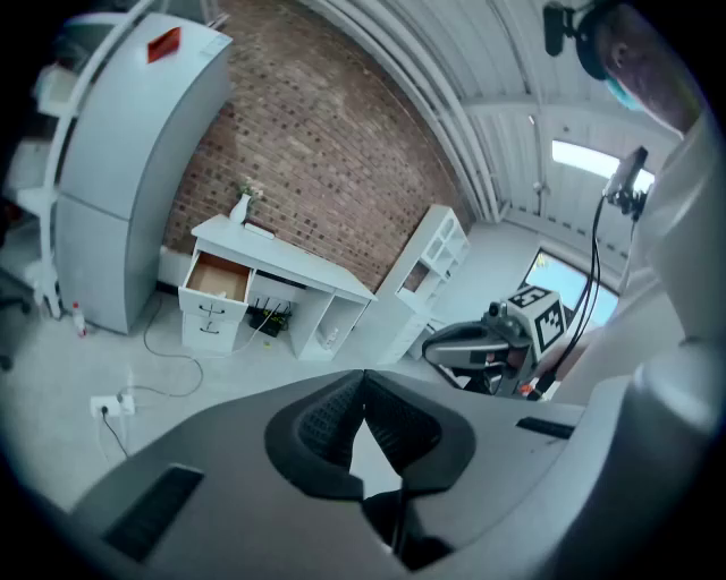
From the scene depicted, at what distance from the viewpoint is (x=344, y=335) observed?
150.4 cm

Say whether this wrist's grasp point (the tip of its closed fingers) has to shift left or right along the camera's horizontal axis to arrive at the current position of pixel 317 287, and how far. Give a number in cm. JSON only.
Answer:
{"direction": "left", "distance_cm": 32.3}

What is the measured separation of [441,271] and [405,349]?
1279mm

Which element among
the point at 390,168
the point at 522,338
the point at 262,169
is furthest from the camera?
the point at 390,168

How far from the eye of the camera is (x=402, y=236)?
2.142 m

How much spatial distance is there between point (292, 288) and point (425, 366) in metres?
2.381

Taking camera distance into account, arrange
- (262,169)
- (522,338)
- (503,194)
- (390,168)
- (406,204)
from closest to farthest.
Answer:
(522,338)
(262,169)
(390,168)
(406,204)
(503,194)

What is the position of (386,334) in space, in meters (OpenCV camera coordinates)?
(0.246, 0.539, 1.940)

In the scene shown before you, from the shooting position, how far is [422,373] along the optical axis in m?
2.335

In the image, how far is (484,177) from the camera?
1786 mm

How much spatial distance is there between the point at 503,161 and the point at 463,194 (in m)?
0.830

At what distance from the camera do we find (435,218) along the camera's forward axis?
1.998 metres

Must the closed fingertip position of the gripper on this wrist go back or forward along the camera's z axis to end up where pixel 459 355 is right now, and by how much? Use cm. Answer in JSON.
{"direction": "forward", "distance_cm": 7.3}

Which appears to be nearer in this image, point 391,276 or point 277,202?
point 277,202

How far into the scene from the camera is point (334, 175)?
1.356m

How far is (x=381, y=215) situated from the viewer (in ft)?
6.037

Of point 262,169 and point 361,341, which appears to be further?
point 361,341

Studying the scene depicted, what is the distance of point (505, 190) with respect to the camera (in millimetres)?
2256

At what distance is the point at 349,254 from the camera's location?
73.10 inches

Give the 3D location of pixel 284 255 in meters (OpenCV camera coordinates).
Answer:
(-0.540, -0.222, 1.073)

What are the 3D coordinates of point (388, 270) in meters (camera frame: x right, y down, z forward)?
(0.318, -0.249, 2.295)

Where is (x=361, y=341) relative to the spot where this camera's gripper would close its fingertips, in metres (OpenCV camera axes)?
(-0.055, 0.624, 2.012)

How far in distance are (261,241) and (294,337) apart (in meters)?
0.905

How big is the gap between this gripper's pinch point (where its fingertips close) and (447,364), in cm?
13.3

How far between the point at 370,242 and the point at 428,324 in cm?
124.9

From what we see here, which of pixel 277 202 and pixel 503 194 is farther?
pixel 503 194

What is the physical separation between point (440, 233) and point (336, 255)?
1.320m
